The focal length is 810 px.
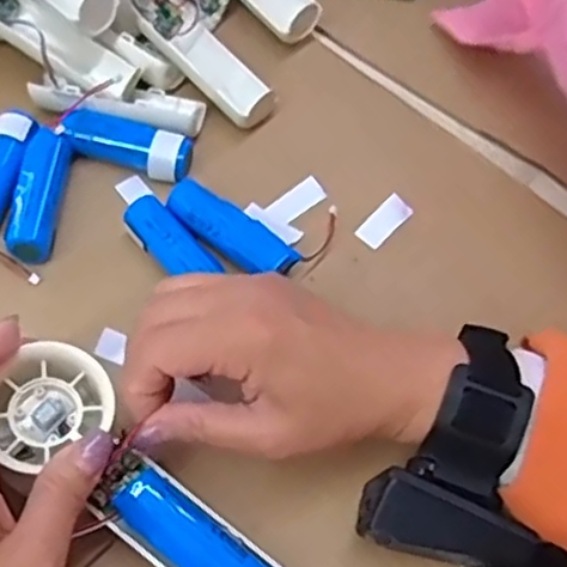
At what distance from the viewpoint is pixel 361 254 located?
444 mm

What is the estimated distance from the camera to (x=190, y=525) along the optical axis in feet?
1.085

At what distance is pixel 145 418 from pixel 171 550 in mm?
57

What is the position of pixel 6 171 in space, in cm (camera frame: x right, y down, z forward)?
(-14.7, -5.9, 42.6)

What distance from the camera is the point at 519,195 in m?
0.477

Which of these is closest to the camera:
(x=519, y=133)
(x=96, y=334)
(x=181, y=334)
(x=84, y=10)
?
(x=181, y=334)

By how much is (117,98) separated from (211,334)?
0.193m

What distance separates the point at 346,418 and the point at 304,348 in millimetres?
33

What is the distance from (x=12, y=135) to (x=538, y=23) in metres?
0.282

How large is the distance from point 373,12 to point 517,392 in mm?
292

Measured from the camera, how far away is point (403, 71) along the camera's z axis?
20.05 inches

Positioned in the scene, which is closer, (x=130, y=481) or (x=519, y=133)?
(x=130, y=481)

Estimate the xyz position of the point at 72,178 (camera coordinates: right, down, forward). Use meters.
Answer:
(-0.118, -0.058, 0.450)

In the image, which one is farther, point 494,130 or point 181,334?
point 494,130

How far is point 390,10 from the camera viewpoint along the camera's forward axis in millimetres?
529

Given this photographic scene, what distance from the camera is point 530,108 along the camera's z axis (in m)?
0.487

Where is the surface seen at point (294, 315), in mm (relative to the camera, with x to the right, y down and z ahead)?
(4, 13, 323)

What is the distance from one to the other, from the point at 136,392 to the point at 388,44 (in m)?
0.298

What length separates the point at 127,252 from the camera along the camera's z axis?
423 mm

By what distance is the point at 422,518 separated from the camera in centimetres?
33.6

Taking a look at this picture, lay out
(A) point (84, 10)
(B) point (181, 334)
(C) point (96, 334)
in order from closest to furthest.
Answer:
(B) point (181, 334) → (C) point (96, 334) → (A) point (84, 10)

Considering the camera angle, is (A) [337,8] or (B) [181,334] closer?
(B) [181,334]

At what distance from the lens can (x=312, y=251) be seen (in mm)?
439
